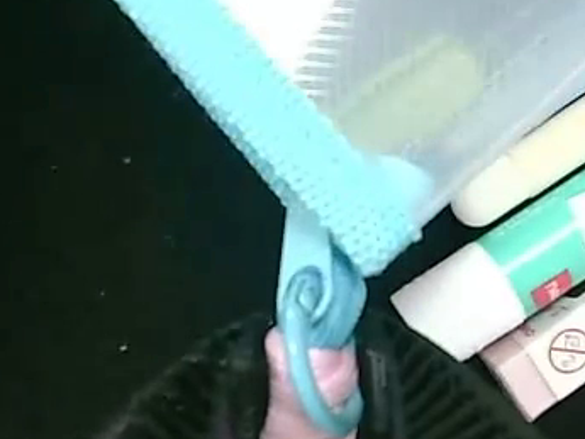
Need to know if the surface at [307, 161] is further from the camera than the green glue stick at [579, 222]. Nope.
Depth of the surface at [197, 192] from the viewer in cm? 16.5 centimeters.
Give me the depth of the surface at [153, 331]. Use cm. 17.0 centimeters.
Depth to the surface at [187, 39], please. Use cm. 12.0 centimeters.
